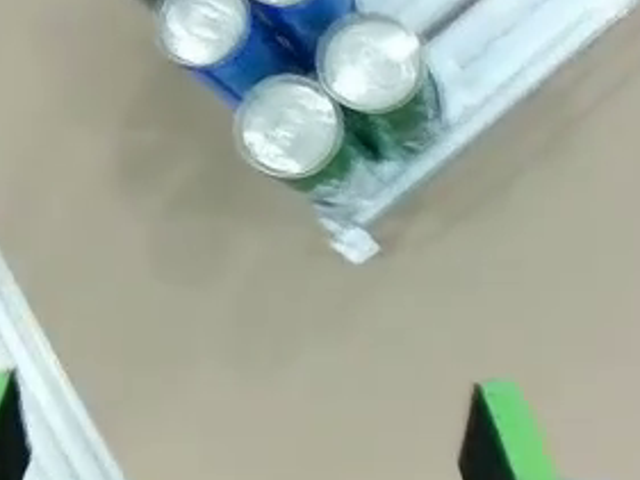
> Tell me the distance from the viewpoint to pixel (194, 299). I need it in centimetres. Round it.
56 cm
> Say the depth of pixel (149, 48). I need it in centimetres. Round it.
59 cm
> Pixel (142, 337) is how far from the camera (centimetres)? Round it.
56 cm
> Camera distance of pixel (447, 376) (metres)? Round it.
0.51 m
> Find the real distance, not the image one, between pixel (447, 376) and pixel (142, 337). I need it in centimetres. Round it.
21 cm
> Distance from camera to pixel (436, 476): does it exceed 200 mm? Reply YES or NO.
YES
